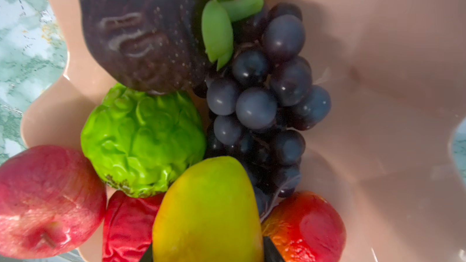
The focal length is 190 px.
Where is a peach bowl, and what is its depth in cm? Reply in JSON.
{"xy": [387, 51], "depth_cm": 9.1}
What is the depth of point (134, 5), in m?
0.064
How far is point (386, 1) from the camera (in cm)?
8.2
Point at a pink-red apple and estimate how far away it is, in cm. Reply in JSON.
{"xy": [43, 197], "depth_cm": 9.9}
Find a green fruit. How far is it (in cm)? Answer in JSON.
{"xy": [142, 133], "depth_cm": 9.7}
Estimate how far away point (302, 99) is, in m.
0.087
